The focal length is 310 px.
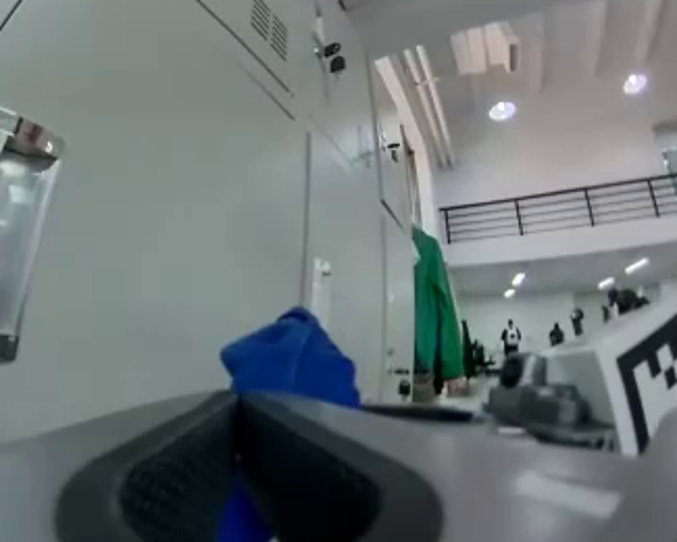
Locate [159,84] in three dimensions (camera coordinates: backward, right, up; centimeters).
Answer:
(-15.6, -10.7, 12.1)

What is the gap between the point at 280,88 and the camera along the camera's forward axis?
29.7cm

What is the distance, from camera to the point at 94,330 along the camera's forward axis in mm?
120

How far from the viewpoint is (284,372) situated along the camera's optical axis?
0.429 feet

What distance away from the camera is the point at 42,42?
0.084m

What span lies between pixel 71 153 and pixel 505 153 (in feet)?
23.527

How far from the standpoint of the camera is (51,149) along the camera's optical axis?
0.315 feet

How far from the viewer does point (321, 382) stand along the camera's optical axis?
0.150m

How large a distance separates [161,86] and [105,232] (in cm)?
10.7

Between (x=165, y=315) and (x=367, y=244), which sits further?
(x=367, y=244)

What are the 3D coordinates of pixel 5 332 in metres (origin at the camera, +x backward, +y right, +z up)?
(-0.080, -0.130, -0.031)

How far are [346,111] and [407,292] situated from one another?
0.441m

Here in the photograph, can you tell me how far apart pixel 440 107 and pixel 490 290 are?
12.604 feet

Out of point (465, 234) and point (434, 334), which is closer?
point (434, 334)

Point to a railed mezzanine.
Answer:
[582,207]

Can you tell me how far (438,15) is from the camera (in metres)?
1.395

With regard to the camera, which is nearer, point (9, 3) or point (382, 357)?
point (9, 3)

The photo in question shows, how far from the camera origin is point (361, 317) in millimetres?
465
